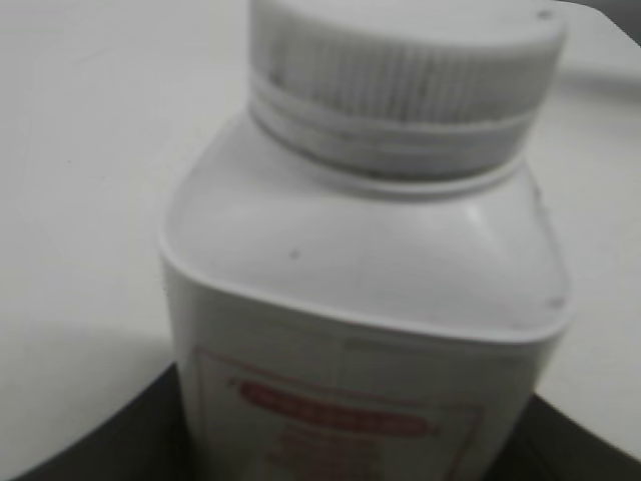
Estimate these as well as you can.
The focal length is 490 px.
**In this picture, how far from the camera is the bottle seen at (371, 282) (cm)? Just the number.**
19.7

**Say whether point (115, 274) sits closer to the lens than point (25, 172) does.**
yes

**Looking at this photo, what's the depth of point (576, 123) (cm)? Just the number.**
33.2

**Tell me how far it is between point (551, 351) and the bottle seen at (371, 282). Use cm. Just the number.**
6.9

**Point (569, 328) — depth (cm)? Just the number.**
18.8

**How far is point (32, 107) from me, looking through this camera (cm)? Just the number.**
27.5

